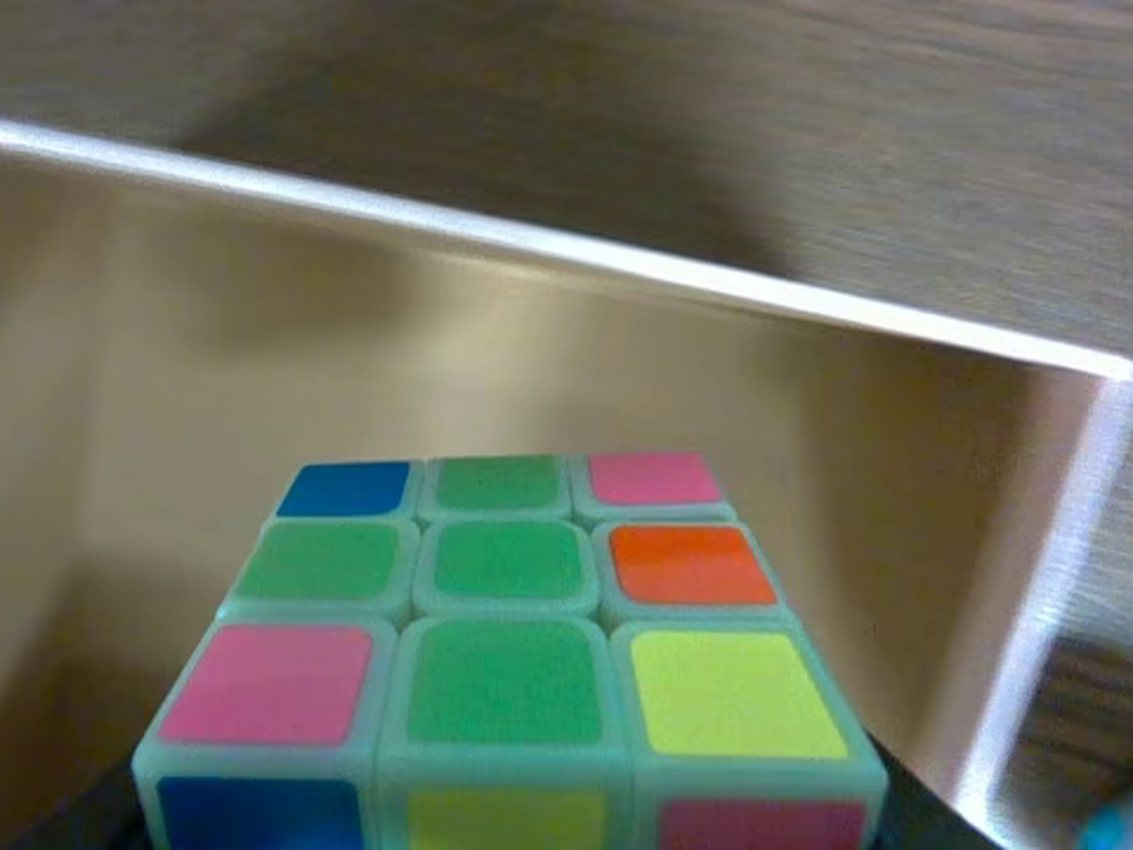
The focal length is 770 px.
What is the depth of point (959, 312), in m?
0.187
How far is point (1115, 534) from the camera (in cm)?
19.2
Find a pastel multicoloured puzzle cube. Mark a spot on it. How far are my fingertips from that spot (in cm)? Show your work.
Where the fingertips would meet: at (475, 703), depth: about 9.5 cm
Pastel multicoloured puzzle cube: at (501, 565), depth: about 8.0 cm
Ahead = object depth - fingertip depth = 8.0 - 9.5 = -1.5 cm
Right of the fingertips: about 0.3 cm
Down from the fingertips: about -2.0 cm
Distance = sqrt(ahead^2 + right^2 + down^2) = sqrt((-1.5)^2 + 0.3^2 + (-2.0)^2) = 2.5 cm
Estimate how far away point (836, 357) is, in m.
0.191
